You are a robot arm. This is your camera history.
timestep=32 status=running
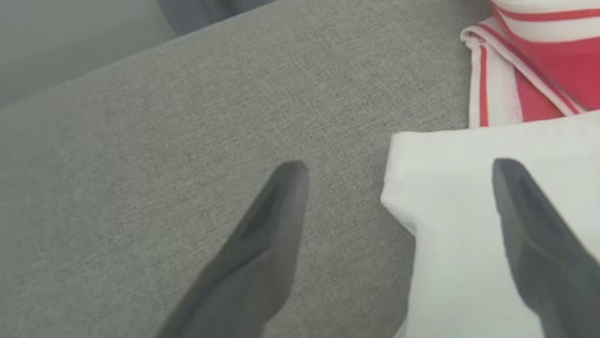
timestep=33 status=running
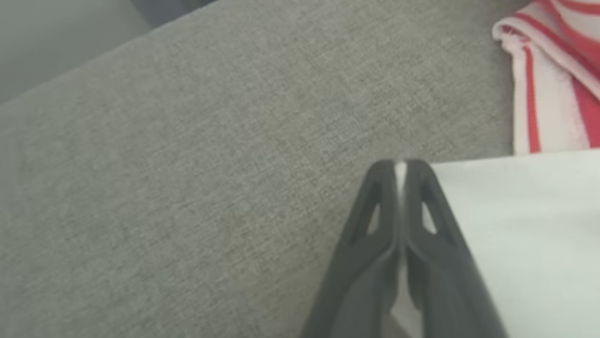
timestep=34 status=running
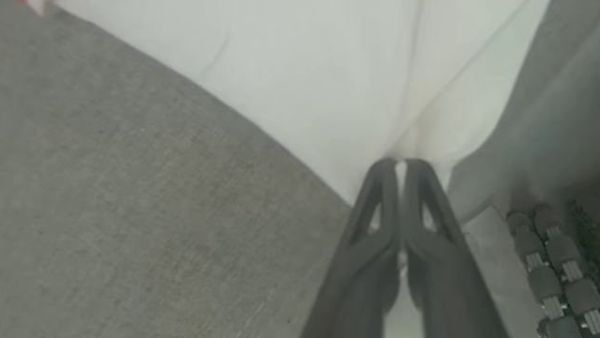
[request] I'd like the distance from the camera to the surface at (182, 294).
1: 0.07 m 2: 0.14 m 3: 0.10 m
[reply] 2
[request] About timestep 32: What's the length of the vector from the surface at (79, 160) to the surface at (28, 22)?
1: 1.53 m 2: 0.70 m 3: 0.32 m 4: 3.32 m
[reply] 3
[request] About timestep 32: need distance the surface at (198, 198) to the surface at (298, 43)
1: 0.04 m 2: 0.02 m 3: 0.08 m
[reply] 3
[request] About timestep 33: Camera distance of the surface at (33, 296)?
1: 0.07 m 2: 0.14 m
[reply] 2
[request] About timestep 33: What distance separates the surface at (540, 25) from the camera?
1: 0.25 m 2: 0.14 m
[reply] 2
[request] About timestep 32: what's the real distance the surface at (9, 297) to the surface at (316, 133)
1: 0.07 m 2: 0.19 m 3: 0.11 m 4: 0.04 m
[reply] 3
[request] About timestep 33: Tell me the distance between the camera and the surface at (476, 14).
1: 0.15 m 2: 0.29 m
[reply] 1
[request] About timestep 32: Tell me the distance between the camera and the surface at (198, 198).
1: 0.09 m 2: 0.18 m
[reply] 2
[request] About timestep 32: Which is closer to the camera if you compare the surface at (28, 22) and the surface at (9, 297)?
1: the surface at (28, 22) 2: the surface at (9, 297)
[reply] 2
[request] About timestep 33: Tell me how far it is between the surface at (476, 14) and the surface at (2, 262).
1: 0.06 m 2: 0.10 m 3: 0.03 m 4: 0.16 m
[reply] 4
